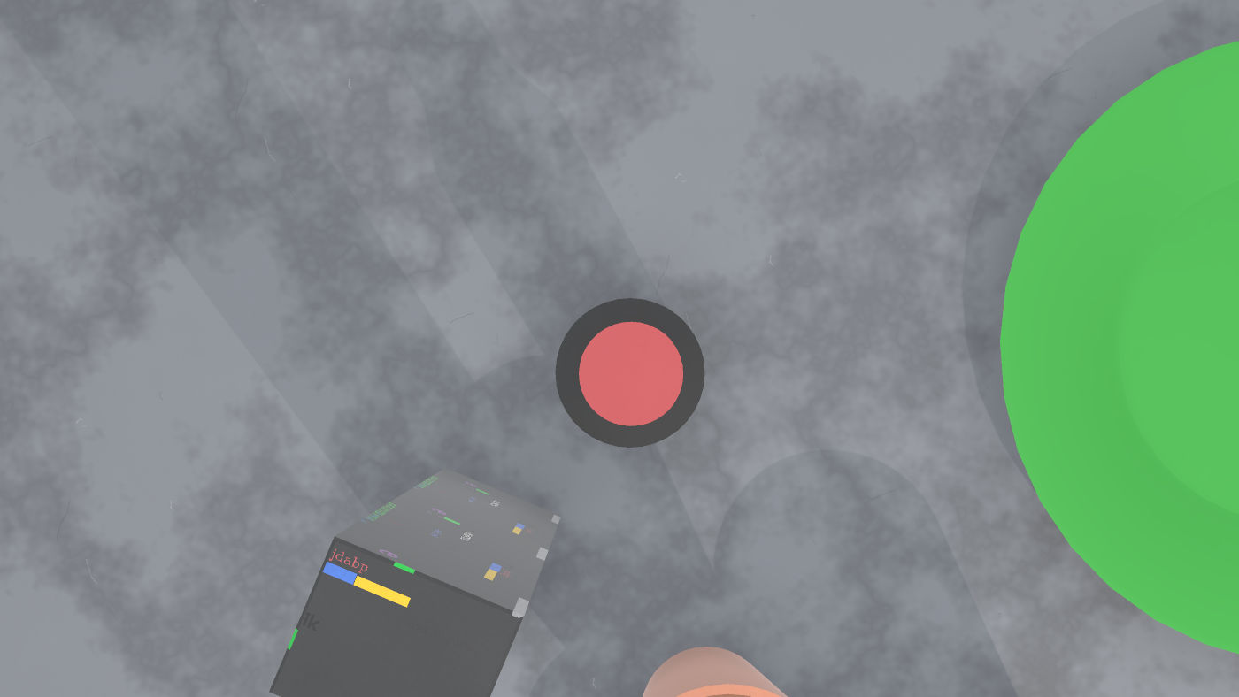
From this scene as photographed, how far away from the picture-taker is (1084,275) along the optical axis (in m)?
0.46

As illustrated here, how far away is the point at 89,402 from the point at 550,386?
17.0 centimetres

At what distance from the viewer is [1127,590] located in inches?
17.85

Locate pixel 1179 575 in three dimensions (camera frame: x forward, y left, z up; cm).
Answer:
(45.9, -20.0, -8.1)

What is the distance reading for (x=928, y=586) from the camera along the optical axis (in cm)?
47.3

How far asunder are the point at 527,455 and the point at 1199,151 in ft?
0.88

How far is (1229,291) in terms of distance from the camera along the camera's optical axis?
0.47 metres

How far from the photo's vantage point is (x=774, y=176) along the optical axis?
475 millimetres

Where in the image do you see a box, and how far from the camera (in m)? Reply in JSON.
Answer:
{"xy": [420, 595], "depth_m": 0.287}

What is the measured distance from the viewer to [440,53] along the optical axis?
47.5 centimetres

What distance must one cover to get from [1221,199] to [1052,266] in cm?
7.2

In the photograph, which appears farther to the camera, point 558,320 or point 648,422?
point 558,320

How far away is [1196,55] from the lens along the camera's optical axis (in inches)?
17.92

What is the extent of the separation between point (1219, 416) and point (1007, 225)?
0.341ft

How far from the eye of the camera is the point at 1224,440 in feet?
1.54

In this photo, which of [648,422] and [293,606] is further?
[293,606]

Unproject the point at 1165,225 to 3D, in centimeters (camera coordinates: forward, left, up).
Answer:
(47.0, -20.0, 4.5)
